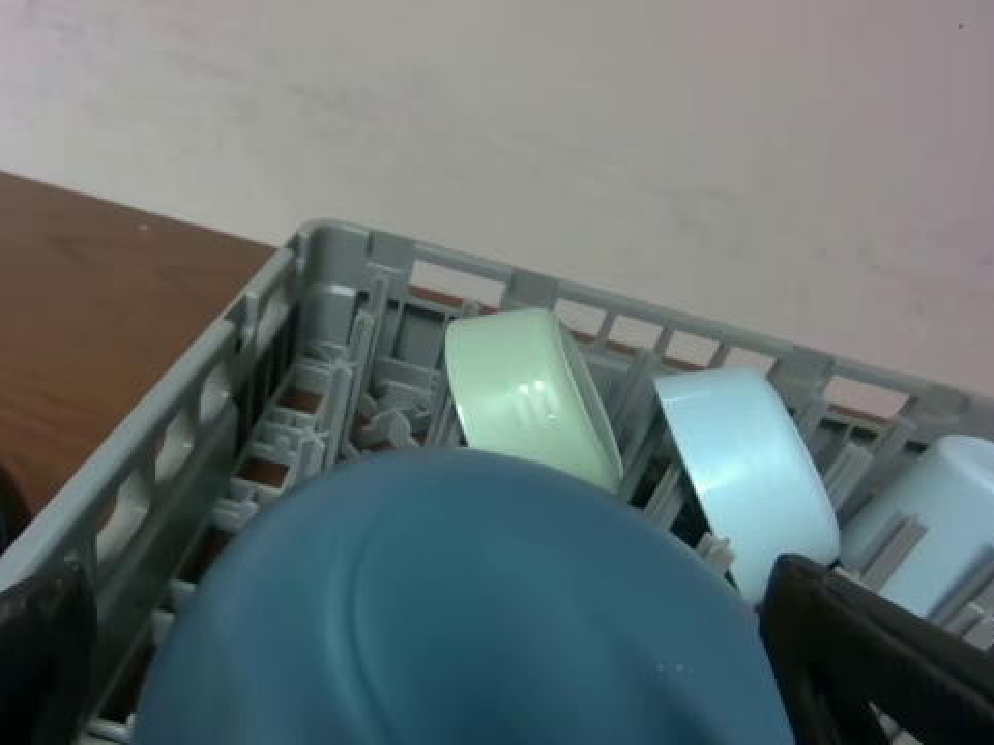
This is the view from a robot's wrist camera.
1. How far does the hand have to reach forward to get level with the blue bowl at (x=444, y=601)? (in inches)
2.2
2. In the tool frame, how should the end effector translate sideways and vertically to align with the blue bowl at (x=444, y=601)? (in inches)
0.2 to the right, 1.9 down
